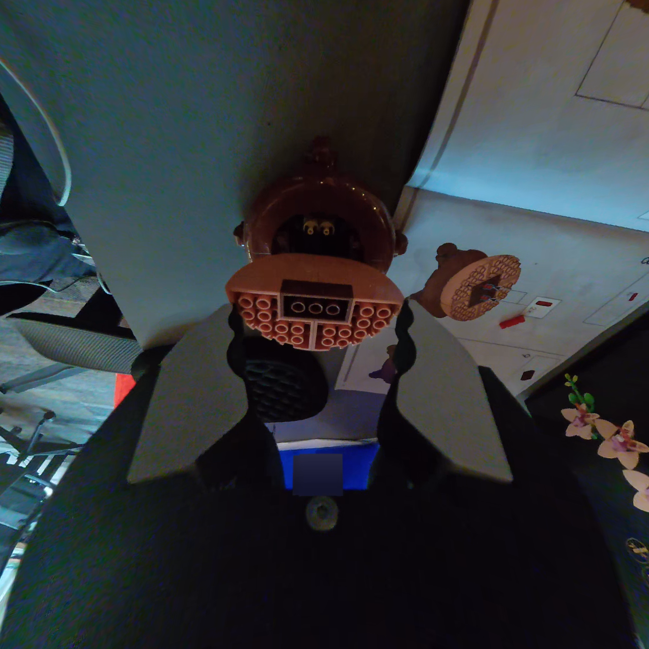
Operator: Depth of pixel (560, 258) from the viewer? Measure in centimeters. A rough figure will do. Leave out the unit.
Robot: 16
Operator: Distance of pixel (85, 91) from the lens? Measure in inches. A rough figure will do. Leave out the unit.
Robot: 5
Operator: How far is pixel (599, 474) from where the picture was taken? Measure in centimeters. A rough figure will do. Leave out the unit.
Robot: 20
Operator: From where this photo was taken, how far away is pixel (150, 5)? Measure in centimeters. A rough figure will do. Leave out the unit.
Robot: 10
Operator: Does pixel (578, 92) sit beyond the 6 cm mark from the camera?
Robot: yes
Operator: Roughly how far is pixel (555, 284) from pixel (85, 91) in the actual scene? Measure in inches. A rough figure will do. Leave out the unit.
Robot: 11
